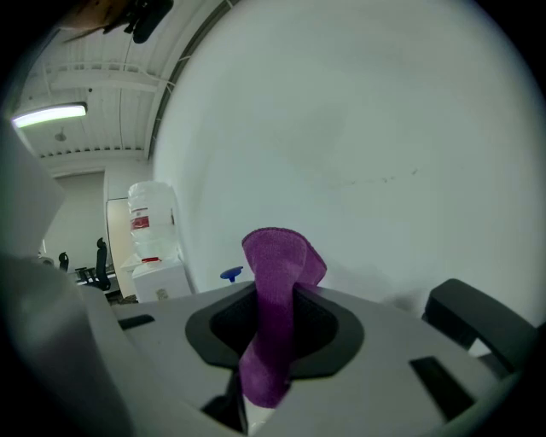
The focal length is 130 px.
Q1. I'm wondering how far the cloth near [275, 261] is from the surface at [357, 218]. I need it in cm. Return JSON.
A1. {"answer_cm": 10.3}

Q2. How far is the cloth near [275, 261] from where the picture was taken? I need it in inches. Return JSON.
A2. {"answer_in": 3.5}

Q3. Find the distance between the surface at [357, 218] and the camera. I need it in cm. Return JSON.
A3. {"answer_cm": 12.7}

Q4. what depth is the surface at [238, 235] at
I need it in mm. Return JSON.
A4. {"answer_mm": 265}

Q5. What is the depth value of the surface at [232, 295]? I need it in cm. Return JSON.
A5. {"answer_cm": 7.1}

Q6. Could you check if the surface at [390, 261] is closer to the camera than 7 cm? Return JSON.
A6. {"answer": false}

